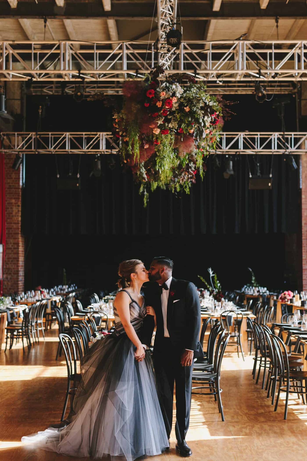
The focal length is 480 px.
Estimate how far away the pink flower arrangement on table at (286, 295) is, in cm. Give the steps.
Edge pixels: (279, 296), (293, 296)
Actual size ≈ 35.0 cm
Apparent size = 293 − 279 = 14 px
Distance = focal length × actual size / apparent size = 480 × 35.0 / 14 = 1200.0 cm
